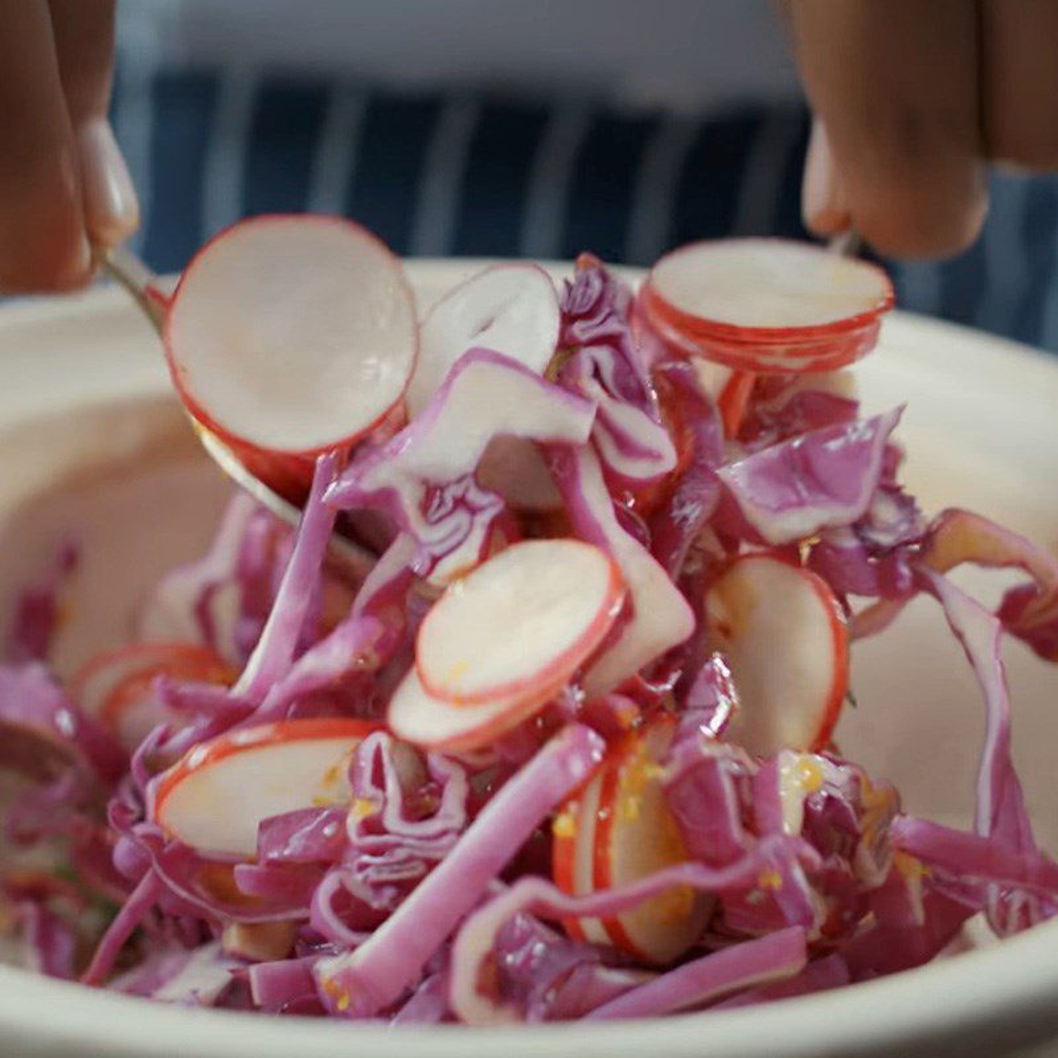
further back: the round radish slice at pixel (291, 335) or the purple cabbage strip at pixel (598, 906):
The round radish slice.
grip width for the round radish slice at pixel (291, 335):
3.2 cm.
